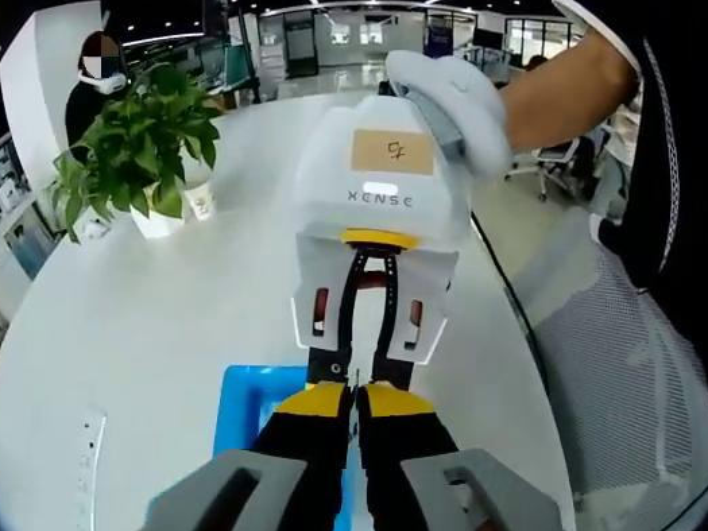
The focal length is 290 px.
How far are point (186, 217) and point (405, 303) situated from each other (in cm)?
56.7

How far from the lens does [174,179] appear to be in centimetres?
40.6

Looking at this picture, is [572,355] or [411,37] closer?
[572,355]

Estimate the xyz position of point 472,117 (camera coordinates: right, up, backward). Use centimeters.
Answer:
(3.9, 4.8, -7.9)

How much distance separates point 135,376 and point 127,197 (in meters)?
0.275

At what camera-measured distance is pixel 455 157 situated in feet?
0.303

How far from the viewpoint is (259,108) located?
128.1cm

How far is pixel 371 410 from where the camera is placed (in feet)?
0.286

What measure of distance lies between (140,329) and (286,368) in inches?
11.11

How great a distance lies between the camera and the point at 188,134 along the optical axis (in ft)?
1.248

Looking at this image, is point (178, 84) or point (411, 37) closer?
point (178, 84)

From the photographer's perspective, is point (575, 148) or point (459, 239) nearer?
point (459, 239)

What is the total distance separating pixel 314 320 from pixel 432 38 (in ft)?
19.234

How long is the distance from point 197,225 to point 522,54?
5820 mm

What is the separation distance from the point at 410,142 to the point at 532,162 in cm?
272.5

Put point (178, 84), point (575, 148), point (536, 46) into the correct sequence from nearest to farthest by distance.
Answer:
point (178, 84) → point (575, 148) → point (536, 46)

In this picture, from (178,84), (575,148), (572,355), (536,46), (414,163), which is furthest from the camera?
(536,46)

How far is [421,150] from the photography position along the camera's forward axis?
81mm

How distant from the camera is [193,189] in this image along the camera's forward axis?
0.487 meters

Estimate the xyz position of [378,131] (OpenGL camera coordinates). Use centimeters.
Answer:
(0.8, 4.3, -8.4)

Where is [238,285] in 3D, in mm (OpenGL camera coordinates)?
(-177, -31, -409)

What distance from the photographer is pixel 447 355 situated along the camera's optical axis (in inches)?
12.34

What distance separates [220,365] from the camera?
1.025 ft
